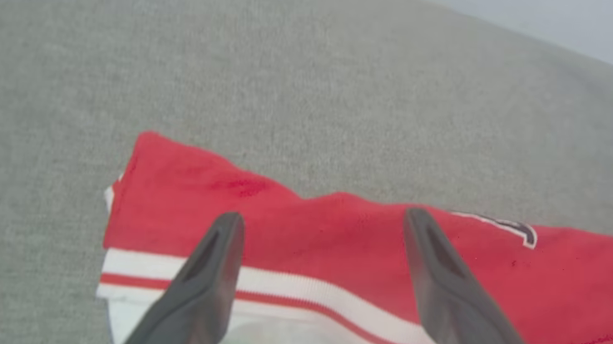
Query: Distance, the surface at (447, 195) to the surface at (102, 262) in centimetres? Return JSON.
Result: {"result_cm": 17.8}
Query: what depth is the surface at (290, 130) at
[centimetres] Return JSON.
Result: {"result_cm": 23.0}
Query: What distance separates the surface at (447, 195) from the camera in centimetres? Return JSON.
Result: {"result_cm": 23.4}
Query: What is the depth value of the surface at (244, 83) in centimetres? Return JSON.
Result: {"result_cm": 24.3}
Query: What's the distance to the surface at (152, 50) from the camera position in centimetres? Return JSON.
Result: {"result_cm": 23.9}
